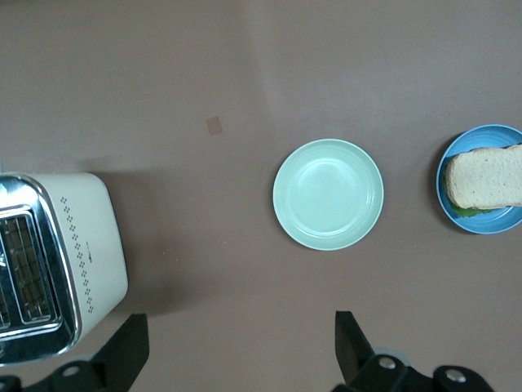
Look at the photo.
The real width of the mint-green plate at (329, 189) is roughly 0.200 m.
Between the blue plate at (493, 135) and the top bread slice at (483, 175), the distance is 0.105 m.
